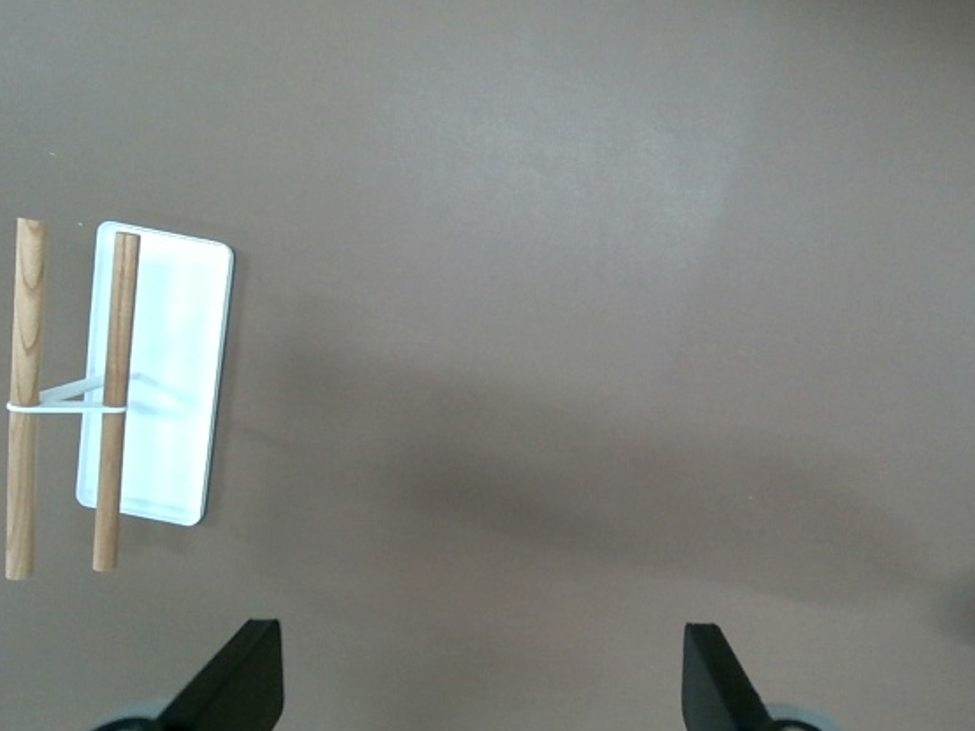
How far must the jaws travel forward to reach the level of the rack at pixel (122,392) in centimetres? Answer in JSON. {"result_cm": 28.5}
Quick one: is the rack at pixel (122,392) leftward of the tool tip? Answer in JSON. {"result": true}
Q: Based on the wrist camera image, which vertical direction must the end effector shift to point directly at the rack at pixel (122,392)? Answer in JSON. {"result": "up"}
